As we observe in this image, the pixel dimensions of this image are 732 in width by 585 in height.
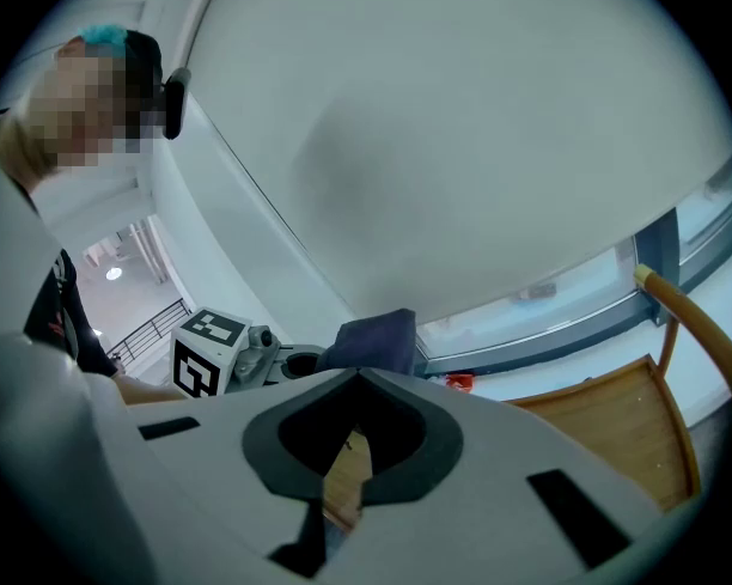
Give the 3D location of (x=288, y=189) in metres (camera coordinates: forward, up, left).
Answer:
(0.483, 0.319, 0.240)

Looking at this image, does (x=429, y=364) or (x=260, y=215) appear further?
(x=429, y=364)

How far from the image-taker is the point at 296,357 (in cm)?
18.9

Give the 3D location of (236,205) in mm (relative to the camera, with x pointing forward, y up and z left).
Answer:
(496, 296, 447)

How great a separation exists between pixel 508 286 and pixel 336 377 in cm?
40.1

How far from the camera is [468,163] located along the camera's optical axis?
9.99 inches

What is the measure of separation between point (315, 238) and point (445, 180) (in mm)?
403

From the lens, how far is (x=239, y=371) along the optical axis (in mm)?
129

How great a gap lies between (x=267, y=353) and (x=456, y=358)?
75.2 cm

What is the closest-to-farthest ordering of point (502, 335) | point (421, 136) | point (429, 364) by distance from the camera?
point (421, 136), point (502, 335), point (429, 364)

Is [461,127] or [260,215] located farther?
[260,215]

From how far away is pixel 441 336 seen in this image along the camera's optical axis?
2.828 feet

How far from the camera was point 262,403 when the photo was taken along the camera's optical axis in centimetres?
6.2

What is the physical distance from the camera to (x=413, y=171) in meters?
0.310

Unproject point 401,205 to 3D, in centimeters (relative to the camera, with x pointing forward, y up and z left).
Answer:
(35.9, 18.8, -7.7)

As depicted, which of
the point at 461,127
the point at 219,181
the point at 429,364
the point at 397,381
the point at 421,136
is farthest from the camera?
the point at 429,364

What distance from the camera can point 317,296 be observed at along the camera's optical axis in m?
0.592

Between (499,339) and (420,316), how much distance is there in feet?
1.344

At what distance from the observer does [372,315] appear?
59.3 cm

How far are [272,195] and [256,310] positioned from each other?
394 mm

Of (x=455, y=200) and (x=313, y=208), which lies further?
(x=313, y=208)

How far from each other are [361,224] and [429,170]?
20.4cm

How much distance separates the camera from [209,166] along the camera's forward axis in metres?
0.453
